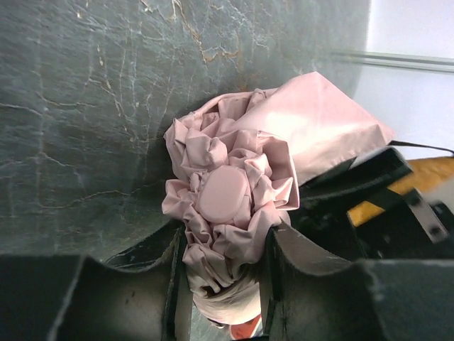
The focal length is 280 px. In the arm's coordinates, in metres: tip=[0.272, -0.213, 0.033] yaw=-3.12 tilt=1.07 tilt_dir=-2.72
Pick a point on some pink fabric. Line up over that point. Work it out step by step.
Pink fabric: at (245, 149)
Going straight down, the gripper lands at: (184, 192)
Offset right in the picture ≈ -0.004 m
Offset up in the picture ≈ 0.039 m
Picture right, in the arm's axes = (cos(yaw), sin(yaw)) = (cos(-3.12), sin(-3.12)) = (-1.000, -0.022)
Picture up, in the arm's axes = (-sin(yaw), cos(yaw)) = (0.022, -1.000)
Move = offset right * picture right + offset up * picture up = -0.004 * (-1.000, -0.022) + 0.039 * (0.022, -1.000) = (0.005, -0.039) m
New position = tip + move = (0.272, -0.213) + (0.005, -0.039) = (0.277, -0.252) m
Distance to move = sqrt(0.005^2 + (-0.039)^2) = 0.039 m
Already lined up (within 0.02 m)? 0.039 >= 0.02, so no
